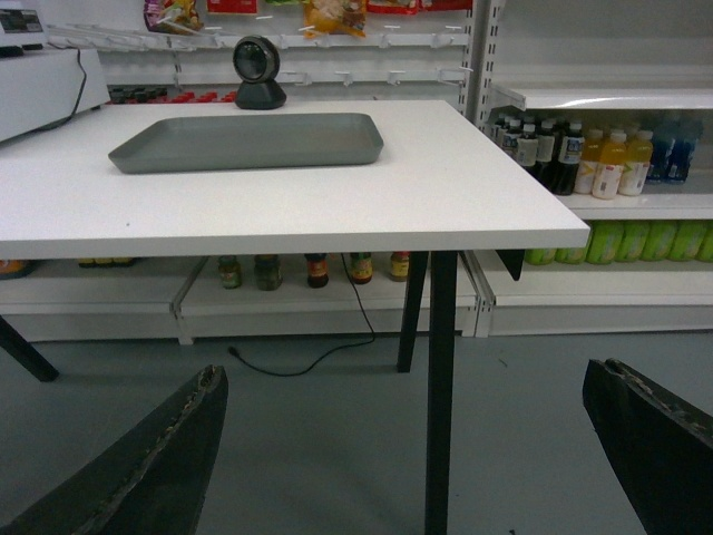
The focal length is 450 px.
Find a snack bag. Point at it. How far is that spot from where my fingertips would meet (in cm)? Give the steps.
Where the fingertips would meet: pixel (404, 376), depth ≈ 10.1 cm
Snack bag: pixel (345, 22), depth ≈ 128.3 cm
Ahead = object depth - fingertip depth = 128.3 - 10.1 = 118.2 cm
Right of the fingertips ≈ -6.3 cm
Down from the fingertips ≈ -74.9 cm
Total distance = sqrt(ahead^2 + right^2 + down^2) = sqrt(118.2^2 + (-6.3)^2 + (-74.9)^2) = 140.1 cm
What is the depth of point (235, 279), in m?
1.402
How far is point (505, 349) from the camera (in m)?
1.406
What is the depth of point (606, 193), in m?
1.326
